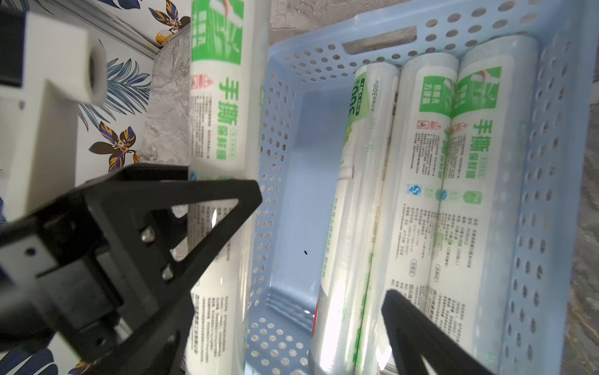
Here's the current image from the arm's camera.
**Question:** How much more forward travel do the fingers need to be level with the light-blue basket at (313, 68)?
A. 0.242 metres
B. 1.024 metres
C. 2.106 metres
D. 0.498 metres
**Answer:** A.

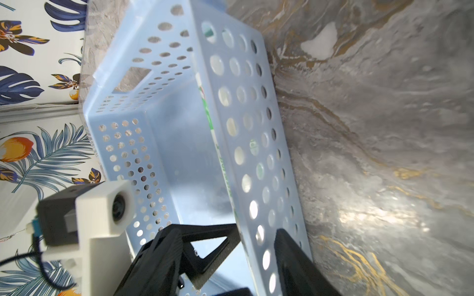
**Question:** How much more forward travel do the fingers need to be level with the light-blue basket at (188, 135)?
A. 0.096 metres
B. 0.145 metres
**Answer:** B.

